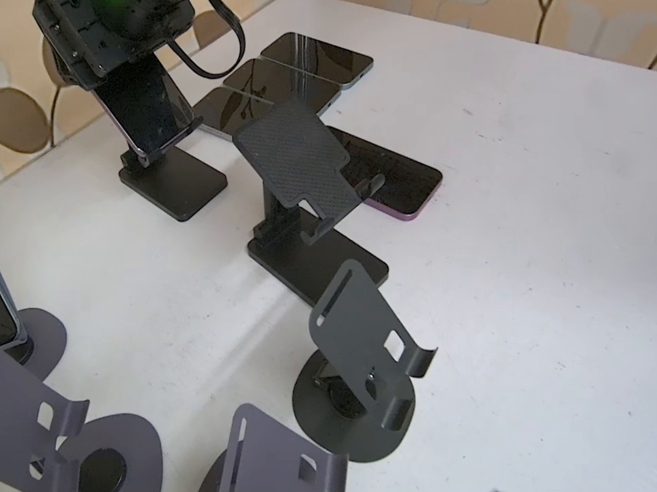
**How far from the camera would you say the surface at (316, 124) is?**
Along the camera's viewing axis, the surface at (316, 124) is 35.3 cm out.

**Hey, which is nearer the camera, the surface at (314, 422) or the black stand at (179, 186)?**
Looking at the surface at (314, 422) and the black stand at (179, 186), what sits nearer the lens is the surface at (314, 422).

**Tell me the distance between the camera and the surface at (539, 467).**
The distance from the camera to the surface at (539, 467) is 31.0 cm.

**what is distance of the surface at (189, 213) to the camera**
The camera sees the surface at (189, 213) at a depth of 44.4 cm.

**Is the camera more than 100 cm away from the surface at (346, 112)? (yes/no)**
no

